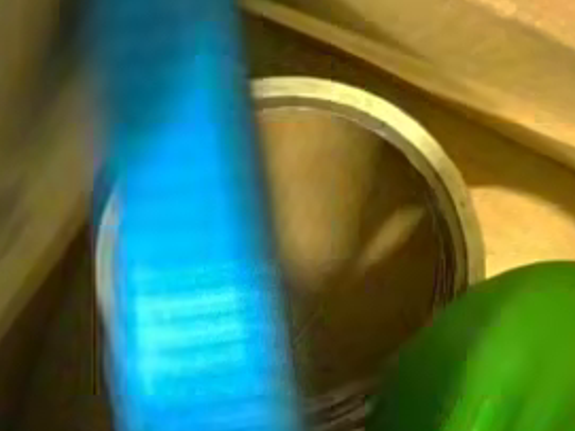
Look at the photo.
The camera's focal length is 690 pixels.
Prompt: I'm trying to figure out if the tan roll located at (x=363, y=234) or the blue tape roll located at (x=194, y=277) is closer to the camera. Which? Tell me briefly.
Response: Closer: the blue tape roll

Prompt: From where this photo was taken, how far away is the green tape roll located at (x=565, y=404) (centimeters)? Answer in a sentence.
Response: It's 11.7 cm away.

Prompt: distance from camera to pixel (x=228, y=141) (centimeters)? Tell me briefly.
Response: Close to 9.9 cm.

Prompt: Pixel (x=516, y=24) is how far from the camera (centimeters)? Tell me briefly.
Response: Around 7.8 cm.

Prompt: How long would a straight line from the tan roll located at (x=363, y=234) to the green tape roll located at (x=565, y=404) be (centimeters)? Tell me briefly.
Response: Straight line: 7.5 cm.

Prompt: Estimate the camera's range to pixel (x=387, y=73). Give it in centimeters. Tell me briefly.
Response: Close to 16.9 cm.

Prompt: Please report the distance between the lens and pixel (x=225, y=347). Give it in centimeters. Tell me briefly.
Response: Roughly 10.2 cm.

